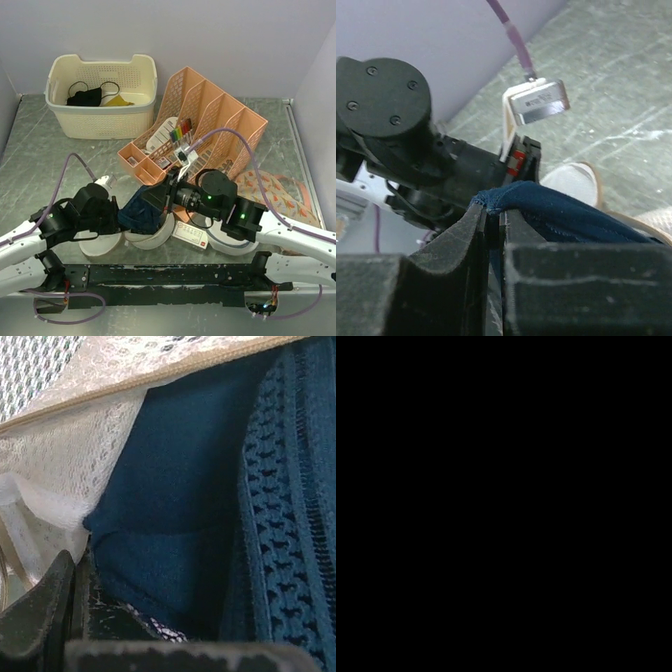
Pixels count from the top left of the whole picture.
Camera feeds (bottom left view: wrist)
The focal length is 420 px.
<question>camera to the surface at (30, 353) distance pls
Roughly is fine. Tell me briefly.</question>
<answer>Estimated at 0.14 metres.</answer>
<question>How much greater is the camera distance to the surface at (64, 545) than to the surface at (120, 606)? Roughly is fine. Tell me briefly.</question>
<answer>Approximately 0.04 metres.</answer>
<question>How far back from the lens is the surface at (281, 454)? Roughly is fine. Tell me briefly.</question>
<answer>Roughly 0.12 metres.</answer>
